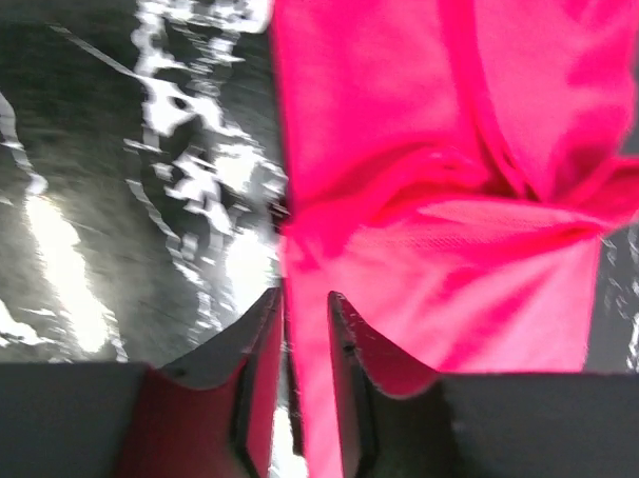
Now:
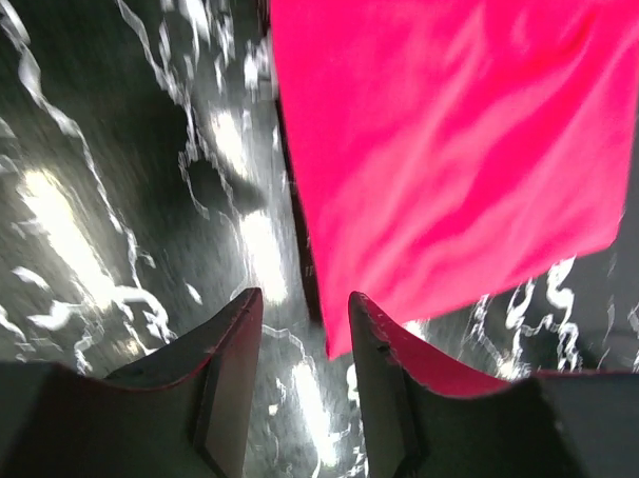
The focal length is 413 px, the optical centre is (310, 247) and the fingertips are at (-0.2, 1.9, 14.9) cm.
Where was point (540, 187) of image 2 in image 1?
[508, 347]
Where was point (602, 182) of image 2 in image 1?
[564, 339]
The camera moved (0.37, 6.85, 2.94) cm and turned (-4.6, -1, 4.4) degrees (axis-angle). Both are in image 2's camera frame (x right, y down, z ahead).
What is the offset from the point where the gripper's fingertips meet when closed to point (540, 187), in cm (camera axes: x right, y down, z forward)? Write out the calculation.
In image 1: (508, 347)
Lens distortion: small
Without the rotation = (508, 347) rotated by (4.6, 1, -4.4) degrees = (520, 298)
Shift in y = 298 - 187 = 111 px
Pixels from centre = 298 - 247 = 51 px
Depth = (focal length * move down - pixels from centre * move ahead) / shift = (413 * 6.85 - 51 * 2.94) / 111 = (2829.05 - 149.94) / 111 = 2679.11 / 111 = 24.1 cm
Right of the camera ~ 13.6 cm
Down from the camera ~ -3.5 cm
Offset = (right, down, depth) - fingertips = (13.6, -3.5, 24.1) - (-0.2, 1.9, 14.9) = (13.8, -5.4, 9.2) cm
If I closed now, would that point be between the fingertips? no
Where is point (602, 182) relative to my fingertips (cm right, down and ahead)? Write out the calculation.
In image 1: (564, 339)
Lens distortion: small
Without the rotation = (564, 339) rotated by (4.6, 1, -4.4) degrees = (576, 286)
Shift in y = 286 - 182 = 104 px
Pixels from centre = 286 - 247 = 39 px
Depth = (focal length * move down - pixels from centre * move ahead) / shift = (413 * 6.85 - 39 * 2.94) / 104 = (2829.05 - 114.66) / 104 = 2714.39 / 104 = 26.1 cm
Right of the camera ~ 18.7 cm
Down from the camera ~ -4.2 cm
Offset = (right, down, depth) - fingertips = (18.7, -4.2, 26.1) - (-0.2, 1.9, 14.9) = (18.9, -6.1, 11.2) cm
If I closed now, would that point be between the fingertips? no
